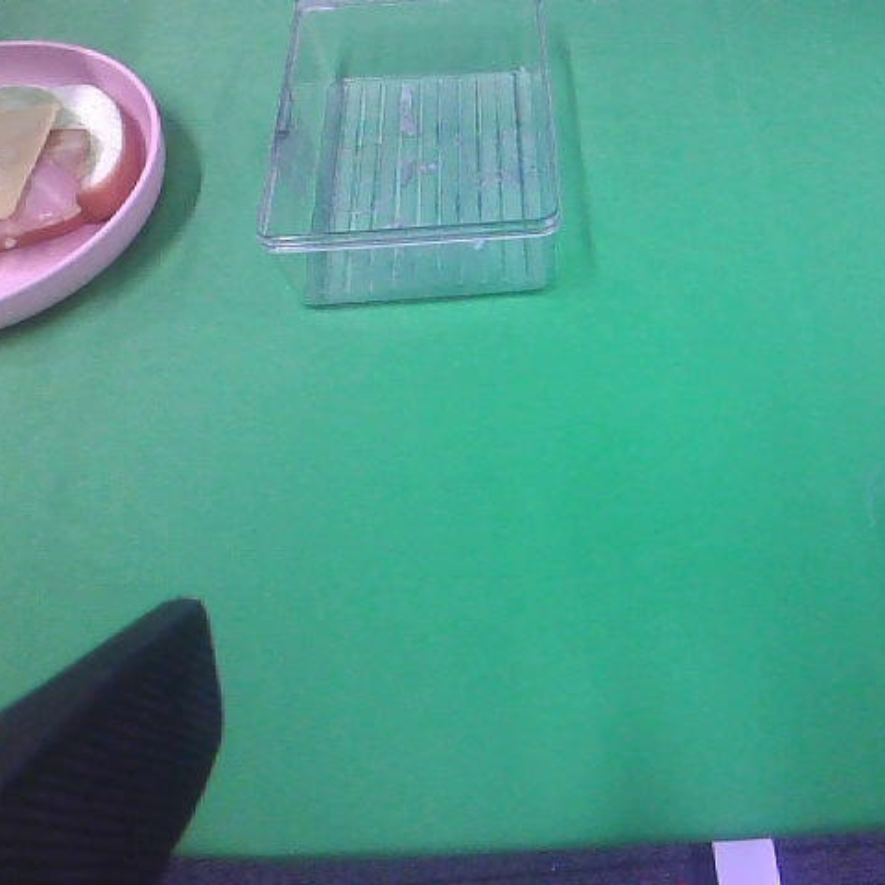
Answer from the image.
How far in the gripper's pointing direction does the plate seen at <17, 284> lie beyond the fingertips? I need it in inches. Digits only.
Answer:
13.1
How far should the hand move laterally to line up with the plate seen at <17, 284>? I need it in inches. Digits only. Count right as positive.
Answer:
-9.6
